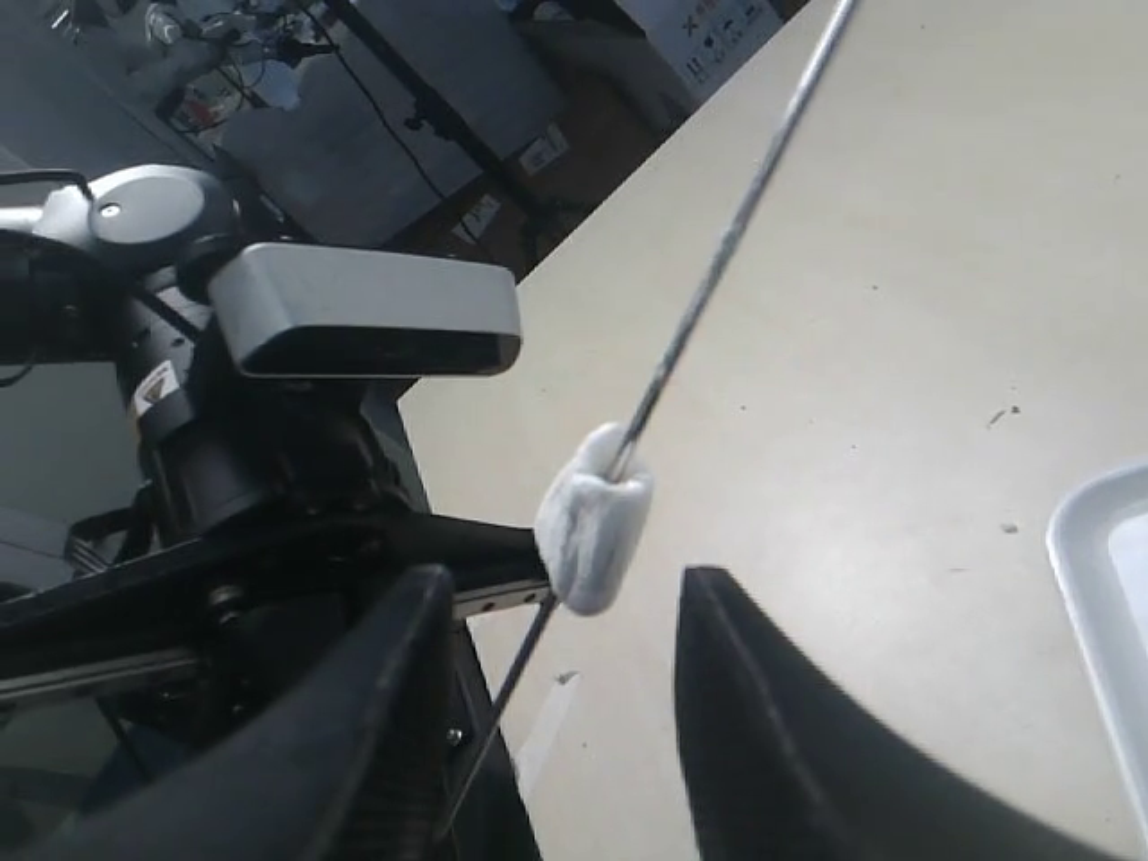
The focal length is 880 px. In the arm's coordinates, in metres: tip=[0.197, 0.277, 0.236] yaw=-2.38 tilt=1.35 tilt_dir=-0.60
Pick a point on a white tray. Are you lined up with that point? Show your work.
White tray: pixel (1098, 530)
Where the gripper would land, going straight down: below the picture
Gap right in the picture ≈ 0.055 m
Gap up in the picture ≈ 0.163 m
Picture right, in the arm's axes = (cos(yaw), sin(yaw)) = (cos(-2.38), sin(-2.38)) = (-0.724, -0.690)
Picture up, in the arm's axes = (-sin(yaw), cos(yaw)) = (0.690, -0.724)
Move = gap right · picture right + gap up · picture up = 0.055 · (-0.724, -0.690) + 0.163 · (0.690, -0.724) = (0.073, -0.156) m
Target = tip + move = (0.197, 0.277) + (0.073, -0.156) = (0.270, 0.121) m
Distance to move = √(0.073² + (-0.156)²) = 0.172 m
Lined up (within 0.02 m)? 0.172 ≥ 0.02, so no
